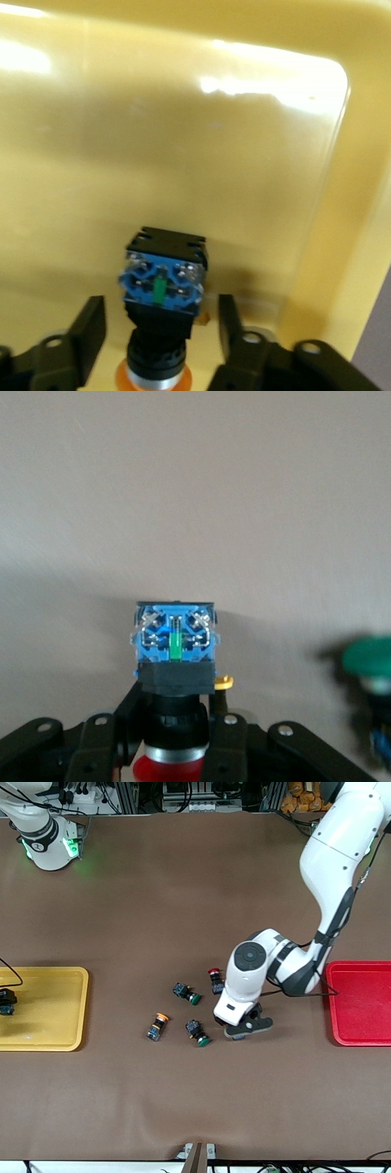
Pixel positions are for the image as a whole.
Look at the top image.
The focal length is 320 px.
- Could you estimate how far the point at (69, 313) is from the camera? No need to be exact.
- 18 cm
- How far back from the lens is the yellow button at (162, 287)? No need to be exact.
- 13 cm
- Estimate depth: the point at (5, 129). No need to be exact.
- 15 cm
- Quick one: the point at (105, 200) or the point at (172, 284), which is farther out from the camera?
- the point at (105, 200)
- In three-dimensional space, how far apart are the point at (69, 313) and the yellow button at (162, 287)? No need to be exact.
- 8 cm
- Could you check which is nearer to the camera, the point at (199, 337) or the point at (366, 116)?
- the point at (366, 116)
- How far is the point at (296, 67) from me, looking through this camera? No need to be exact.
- 13 cm
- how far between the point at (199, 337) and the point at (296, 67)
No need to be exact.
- 14 cm
